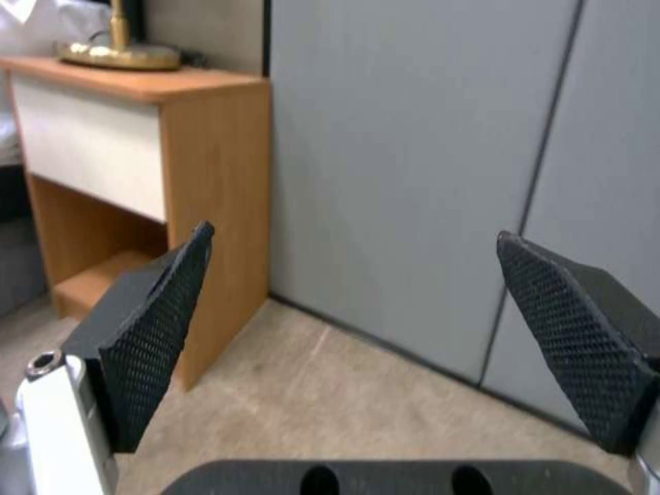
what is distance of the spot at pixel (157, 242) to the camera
Around 95.6 centimeters
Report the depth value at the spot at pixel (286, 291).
Around 89.6 centimeters
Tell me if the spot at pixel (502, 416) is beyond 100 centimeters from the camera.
Nope
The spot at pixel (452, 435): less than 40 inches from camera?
Yep
